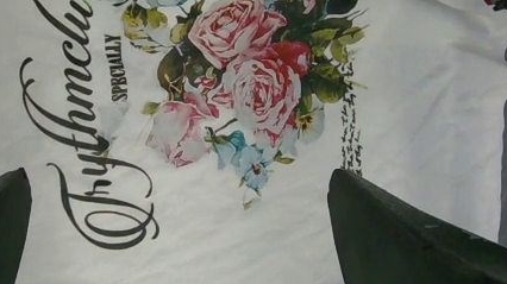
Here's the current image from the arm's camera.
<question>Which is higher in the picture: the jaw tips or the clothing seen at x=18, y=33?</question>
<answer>the clothing seen at x=18, y=33</answer>
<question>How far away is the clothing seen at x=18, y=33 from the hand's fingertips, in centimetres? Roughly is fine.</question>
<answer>approx 18 cm</answer>
